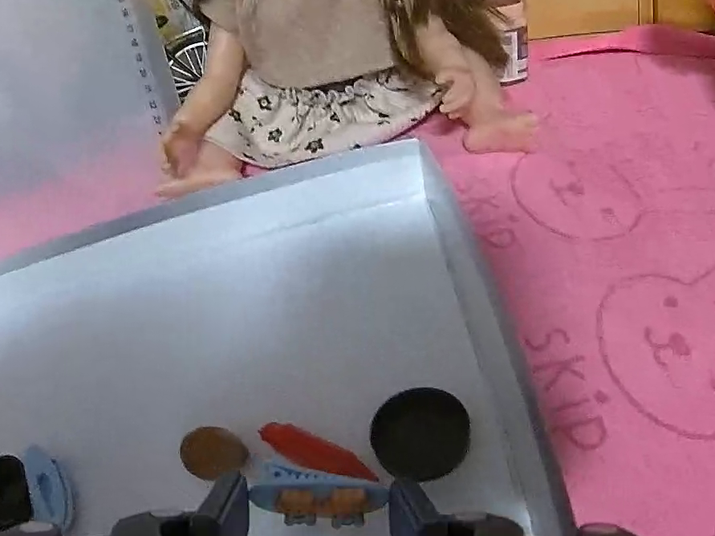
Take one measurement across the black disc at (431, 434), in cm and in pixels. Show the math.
Real size ≈ 3.3 cm
Endpoints: (370, 434), (469, 434)
Size in the image = 469 - 370 = 99 px
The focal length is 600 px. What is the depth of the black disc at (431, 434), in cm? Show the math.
Depth = focal length · real size / size in the image = 600 · 3.3 / 99 = 20.0 cm
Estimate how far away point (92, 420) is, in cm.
24.2
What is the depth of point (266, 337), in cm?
24.7
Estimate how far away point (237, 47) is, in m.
0.322
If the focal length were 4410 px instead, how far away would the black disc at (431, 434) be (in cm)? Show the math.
Depth = focal length · real size / size in the image = 4410 · 3.3 / 99 = 147.0 cm
